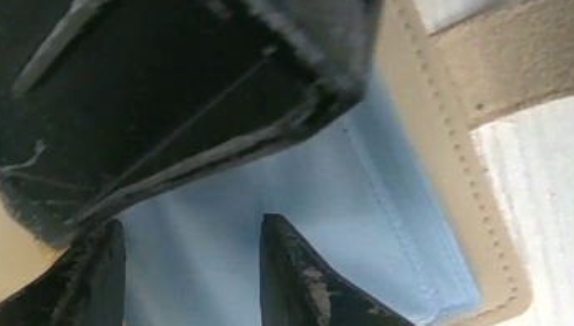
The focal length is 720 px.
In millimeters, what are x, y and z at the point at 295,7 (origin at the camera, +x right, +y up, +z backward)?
(1, 14, -65)

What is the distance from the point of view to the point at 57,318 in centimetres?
8.9

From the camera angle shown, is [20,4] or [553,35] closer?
[20,4]

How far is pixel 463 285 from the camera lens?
0.16 metres

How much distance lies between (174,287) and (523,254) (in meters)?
0.07

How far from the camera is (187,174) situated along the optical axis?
0.09 m

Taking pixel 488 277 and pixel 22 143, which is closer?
pixel 22 143

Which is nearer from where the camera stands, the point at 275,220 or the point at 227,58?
the point at 227,58

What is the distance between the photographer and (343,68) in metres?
0.07

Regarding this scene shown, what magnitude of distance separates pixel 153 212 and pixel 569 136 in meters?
0.09

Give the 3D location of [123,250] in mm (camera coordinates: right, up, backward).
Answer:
(-32, -17, -136)

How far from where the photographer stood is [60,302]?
0.09 m

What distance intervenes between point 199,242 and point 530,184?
0.07 meters

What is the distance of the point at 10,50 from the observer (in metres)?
0.09

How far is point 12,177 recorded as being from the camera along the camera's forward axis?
0.11 meters

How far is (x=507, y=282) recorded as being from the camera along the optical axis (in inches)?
6.37

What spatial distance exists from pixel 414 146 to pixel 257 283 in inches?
1.71

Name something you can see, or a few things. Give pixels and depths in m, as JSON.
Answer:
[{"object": "open card holder", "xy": [545, 43], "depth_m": 0.146}]
